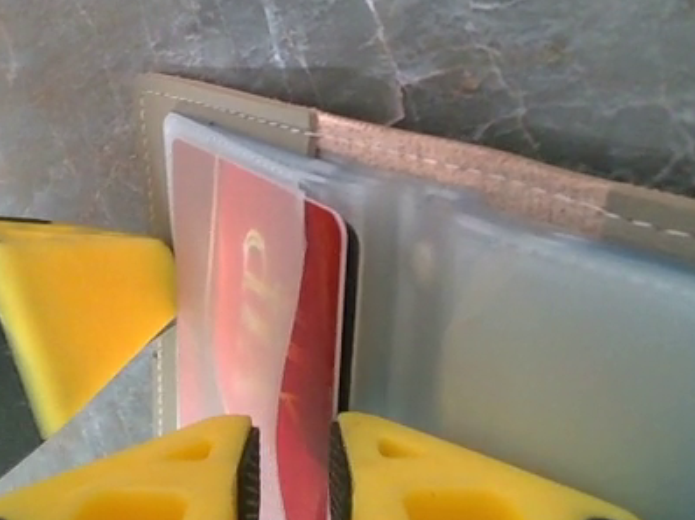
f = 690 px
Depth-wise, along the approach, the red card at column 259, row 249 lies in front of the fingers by 2.4cm.
